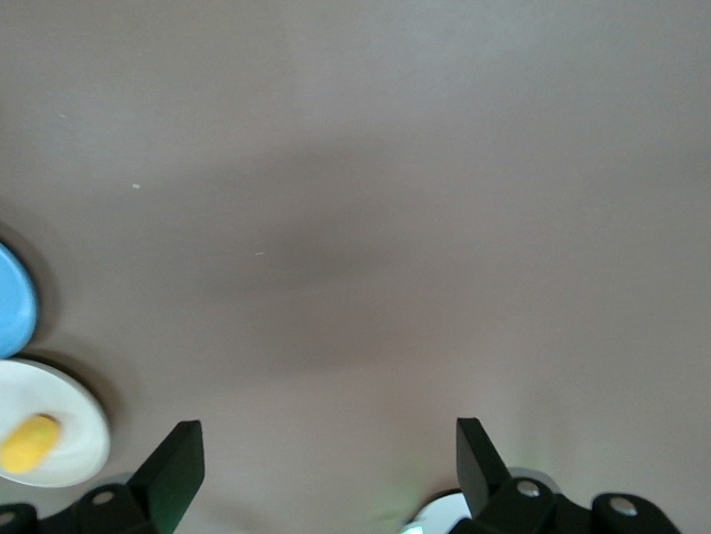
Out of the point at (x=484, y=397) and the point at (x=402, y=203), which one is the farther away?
point at (x=484, y=397)
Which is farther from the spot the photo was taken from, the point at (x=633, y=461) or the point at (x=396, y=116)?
point at (x=633, y=461)
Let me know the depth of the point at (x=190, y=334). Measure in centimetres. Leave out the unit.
57.4
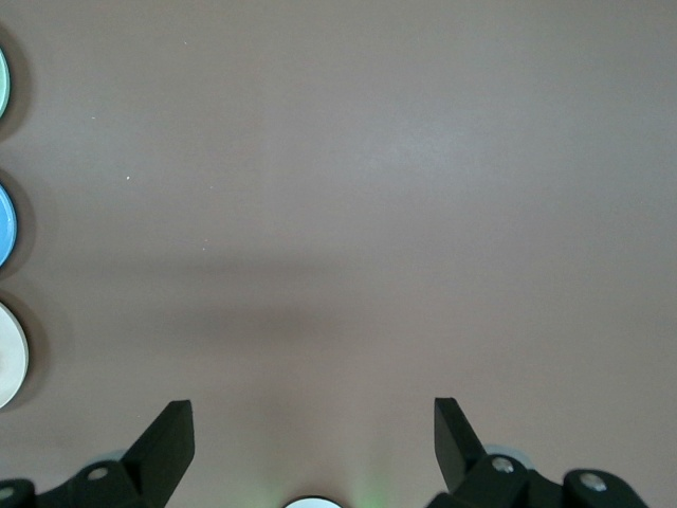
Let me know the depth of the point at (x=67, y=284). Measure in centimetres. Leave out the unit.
66.7
